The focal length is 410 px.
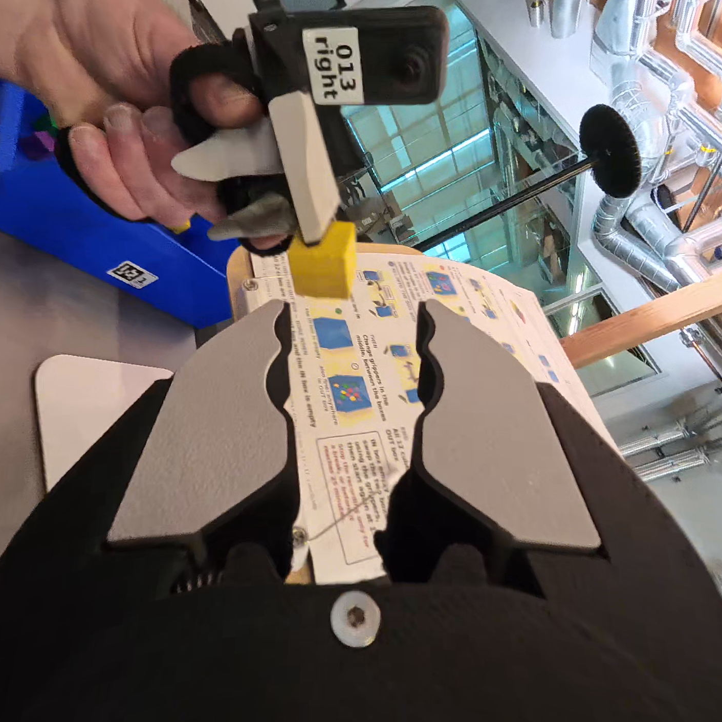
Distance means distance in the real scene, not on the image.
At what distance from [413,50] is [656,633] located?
9.91 inches

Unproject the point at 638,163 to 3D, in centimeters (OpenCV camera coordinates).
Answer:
(107.8, -77.9, 156.2)

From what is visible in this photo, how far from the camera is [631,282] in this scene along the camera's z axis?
3.743 metres

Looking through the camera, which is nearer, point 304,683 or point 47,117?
point 304,683

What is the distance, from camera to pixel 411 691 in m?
0.047

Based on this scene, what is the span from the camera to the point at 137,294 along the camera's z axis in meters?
0.460

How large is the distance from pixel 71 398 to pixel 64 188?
0.553 ft

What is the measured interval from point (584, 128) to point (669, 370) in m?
2.574

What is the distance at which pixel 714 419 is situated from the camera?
10.610 feet

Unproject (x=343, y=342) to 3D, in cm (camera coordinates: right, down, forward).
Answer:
(-1.6, -1.9, 35.6)

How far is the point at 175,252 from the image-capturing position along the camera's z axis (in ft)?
1.309

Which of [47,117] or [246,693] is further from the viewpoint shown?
[47,117]

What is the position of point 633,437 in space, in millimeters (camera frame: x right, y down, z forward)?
(2546, 682, 3955)

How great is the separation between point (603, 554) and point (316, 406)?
26.0cm

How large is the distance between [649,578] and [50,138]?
55.8 cm

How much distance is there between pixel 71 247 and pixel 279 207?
29.1 centimetres

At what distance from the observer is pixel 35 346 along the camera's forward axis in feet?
1.092

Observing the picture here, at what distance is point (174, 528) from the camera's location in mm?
64

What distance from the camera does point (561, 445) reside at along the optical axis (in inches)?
3.14

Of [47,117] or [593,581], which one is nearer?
[593,581]

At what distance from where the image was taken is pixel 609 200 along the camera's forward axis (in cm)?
312.5
